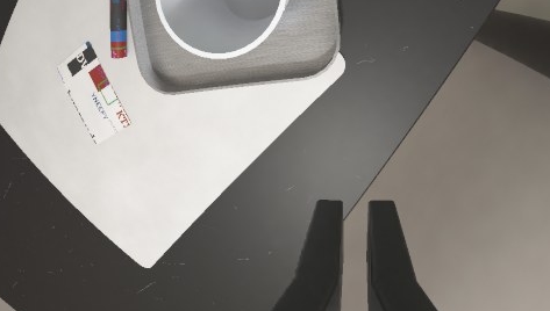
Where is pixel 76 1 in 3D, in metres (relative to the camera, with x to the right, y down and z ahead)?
(-0.186, -0.133, 0.295)

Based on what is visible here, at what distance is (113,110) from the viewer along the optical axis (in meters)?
0.33

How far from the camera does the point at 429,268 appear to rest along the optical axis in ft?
2.01

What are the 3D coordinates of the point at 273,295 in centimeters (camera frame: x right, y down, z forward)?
(-0.5, 15.0, 39.1)

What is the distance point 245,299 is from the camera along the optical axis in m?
0.40

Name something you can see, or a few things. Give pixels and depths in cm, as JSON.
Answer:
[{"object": "battery", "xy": [119, 27], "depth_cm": 28.3}, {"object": "tray", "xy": [293, 34], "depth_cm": 26.7}, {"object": "card", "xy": [92, 94], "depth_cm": 32.9}]

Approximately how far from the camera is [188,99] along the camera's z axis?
1.018 ft

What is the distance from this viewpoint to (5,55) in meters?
0.34

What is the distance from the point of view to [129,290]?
1.453ft

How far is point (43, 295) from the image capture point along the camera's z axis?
0.51 meters

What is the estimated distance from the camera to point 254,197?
340mm
